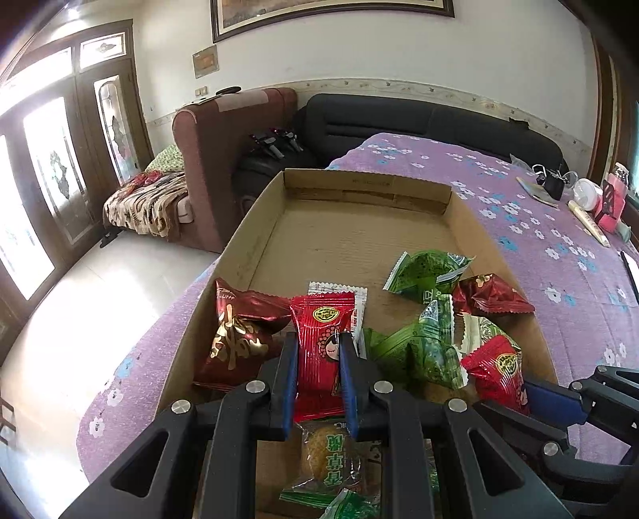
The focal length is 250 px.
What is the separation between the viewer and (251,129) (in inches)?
45.65

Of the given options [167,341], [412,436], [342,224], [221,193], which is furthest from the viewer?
[221,193]

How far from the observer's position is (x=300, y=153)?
52.00 inches

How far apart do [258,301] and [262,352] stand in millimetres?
30

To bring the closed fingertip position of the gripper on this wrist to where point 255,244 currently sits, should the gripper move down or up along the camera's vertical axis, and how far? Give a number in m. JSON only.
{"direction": "up", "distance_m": 0.061}

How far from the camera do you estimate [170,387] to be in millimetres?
89

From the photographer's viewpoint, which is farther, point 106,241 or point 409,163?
point 106,241

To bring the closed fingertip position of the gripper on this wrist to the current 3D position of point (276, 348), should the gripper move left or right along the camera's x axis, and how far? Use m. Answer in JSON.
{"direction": "left", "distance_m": 0.020}

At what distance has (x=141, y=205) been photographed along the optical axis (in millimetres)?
1391

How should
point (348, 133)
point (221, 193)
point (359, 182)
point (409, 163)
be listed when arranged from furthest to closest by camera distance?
1. point (348, 133)
2. point (221, 193)
3. point (409, 163)
4. point (359, 182)

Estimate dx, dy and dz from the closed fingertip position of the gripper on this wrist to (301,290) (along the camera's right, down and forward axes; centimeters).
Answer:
(-1.0, -2.4, 4.7)

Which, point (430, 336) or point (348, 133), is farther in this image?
point (348, 133)

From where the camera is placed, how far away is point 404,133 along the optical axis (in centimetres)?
121.2

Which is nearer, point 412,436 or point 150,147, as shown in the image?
point 412,436

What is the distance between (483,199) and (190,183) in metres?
1.285

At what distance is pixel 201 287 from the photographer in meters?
0.189

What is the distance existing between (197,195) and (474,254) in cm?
130.1

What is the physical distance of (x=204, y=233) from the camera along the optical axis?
1322 mm

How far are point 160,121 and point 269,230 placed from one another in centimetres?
303.0

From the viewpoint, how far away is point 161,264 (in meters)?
1.427

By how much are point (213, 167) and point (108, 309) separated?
1132 mm

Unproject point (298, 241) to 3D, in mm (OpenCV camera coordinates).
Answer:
(-15, -31, 220)

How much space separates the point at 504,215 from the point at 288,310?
13.25 inches

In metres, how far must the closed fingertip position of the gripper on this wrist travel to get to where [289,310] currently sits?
0.022

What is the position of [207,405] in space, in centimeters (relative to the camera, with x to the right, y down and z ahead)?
(-3.7, 4.5, 7.0)

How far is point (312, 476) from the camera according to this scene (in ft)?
0.248

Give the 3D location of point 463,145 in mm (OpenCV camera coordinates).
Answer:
(862, -764, 1098)
